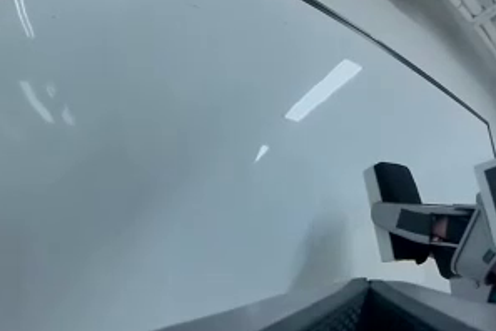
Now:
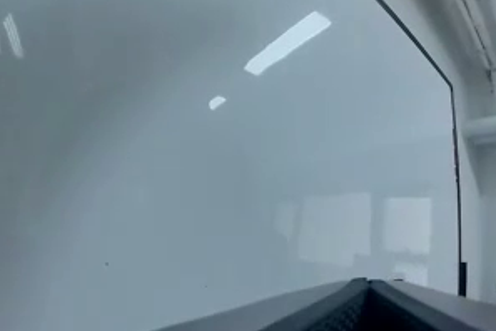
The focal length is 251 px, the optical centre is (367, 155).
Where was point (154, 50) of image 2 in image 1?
[303, 175]
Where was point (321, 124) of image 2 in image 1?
hidden
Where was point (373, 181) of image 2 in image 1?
hidden
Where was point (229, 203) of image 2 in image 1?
[363, 265]
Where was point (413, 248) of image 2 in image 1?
hidden
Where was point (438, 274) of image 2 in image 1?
out of view
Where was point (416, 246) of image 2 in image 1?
hidden
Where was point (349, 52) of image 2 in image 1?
[411, 131]
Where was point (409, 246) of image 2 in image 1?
hidden
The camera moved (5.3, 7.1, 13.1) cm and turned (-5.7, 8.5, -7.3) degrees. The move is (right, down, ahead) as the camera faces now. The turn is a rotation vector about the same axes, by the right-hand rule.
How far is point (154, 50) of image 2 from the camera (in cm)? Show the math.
Same point in image 1: (303, 175)
Lens distortion: too large to triangulate
Depth ≈ 16.8 cm
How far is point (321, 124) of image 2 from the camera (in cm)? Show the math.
Same point in image 1: hidden, so can't triangulate
Depth ≈ 32.0 cm
